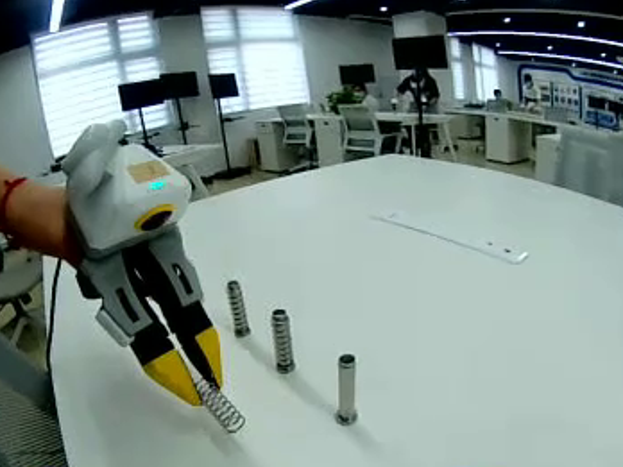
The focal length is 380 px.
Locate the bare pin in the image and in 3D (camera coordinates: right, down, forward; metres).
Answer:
(348, 387), at (0.028, 0.107, 0.250)

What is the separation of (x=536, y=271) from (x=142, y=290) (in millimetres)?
500

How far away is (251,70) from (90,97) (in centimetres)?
230.6

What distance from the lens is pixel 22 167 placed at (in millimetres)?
3489

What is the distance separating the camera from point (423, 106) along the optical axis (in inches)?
169.05

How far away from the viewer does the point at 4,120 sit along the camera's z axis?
3.242m

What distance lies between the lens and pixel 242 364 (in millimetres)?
336

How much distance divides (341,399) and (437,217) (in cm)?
51.4

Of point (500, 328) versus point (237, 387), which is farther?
point (500, 328)

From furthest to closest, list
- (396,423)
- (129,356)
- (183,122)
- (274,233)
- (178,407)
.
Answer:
1. (183,122)
2. (274,233)
3. (129,356)
4. (178,407)
5. (396,423)

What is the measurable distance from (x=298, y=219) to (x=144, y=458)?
0.557m

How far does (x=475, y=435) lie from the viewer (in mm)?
235

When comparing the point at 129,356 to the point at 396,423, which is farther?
the point at 129,356

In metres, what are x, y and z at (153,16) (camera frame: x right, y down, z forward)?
(-1.930, -3.020, 4.142)

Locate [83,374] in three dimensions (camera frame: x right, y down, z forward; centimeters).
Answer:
(-24.1, 14.3, 32.5)

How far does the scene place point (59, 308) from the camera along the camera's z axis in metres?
0.472

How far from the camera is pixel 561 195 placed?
852 mm

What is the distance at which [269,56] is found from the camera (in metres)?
5.282
